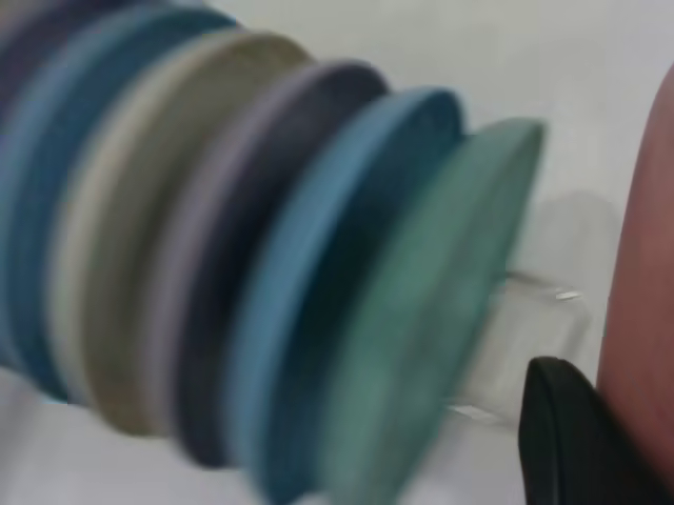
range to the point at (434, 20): 410 millimetres
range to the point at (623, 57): 379 millimetres
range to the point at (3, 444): 445 millimetres
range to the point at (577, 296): 370 millimetres
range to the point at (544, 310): 373 millimetres
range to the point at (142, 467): 421 millimetres
